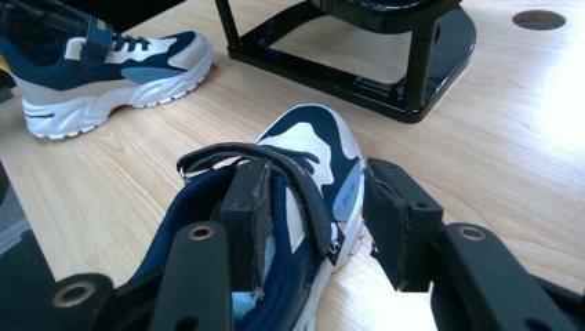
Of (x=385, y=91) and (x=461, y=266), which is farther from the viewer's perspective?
(x=385, y=91)

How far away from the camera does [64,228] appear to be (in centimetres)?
25.7

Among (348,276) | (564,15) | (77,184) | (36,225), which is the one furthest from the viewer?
(564,15)

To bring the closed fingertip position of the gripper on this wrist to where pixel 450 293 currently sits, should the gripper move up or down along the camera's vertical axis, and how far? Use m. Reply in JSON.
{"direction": "down", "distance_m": 0.021}

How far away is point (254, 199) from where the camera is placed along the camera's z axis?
0.252 ft

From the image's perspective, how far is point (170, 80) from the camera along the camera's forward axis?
343 millimetres

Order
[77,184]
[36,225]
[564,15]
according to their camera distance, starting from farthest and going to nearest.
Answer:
1. [564,15]
2. [77,184]
3. [36,225]

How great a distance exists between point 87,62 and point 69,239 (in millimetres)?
176

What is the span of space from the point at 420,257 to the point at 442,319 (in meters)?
0.01

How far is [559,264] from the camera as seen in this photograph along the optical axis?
17.6cm

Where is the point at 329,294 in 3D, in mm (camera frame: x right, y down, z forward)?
(23, 79, 185)

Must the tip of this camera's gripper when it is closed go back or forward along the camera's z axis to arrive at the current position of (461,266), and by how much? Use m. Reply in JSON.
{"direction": "back", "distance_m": 0.052}

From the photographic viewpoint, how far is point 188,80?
0.35 m

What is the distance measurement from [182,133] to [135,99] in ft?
0.28

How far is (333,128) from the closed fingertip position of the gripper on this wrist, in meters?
0.10

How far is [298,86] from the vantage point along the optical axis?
33.3cm

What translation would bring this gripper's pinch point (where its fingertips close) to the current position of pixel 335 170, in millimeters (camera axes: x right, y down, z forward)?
(19, -5, 77)

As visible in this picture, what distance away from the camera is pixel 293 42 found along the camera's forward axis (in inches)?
15.77

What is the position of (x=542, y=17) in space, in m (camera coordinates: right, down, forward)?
(0.294, -0.174, 0.347)

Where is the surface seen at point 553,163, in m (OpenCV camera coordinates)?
(0.194, -0.002, 0.220)

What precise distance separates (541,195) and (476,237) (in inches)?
7.46

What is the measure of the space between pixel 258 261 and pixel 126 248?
0.655 ft

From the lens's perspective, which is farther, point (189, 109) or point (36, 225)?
point (189, 109)

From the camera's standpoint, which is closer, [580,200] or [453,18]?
[580,200]

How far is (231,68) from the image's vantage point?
384mm

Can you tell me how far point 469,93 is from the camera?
0.923ft

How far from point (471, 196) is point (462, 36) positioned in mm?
204
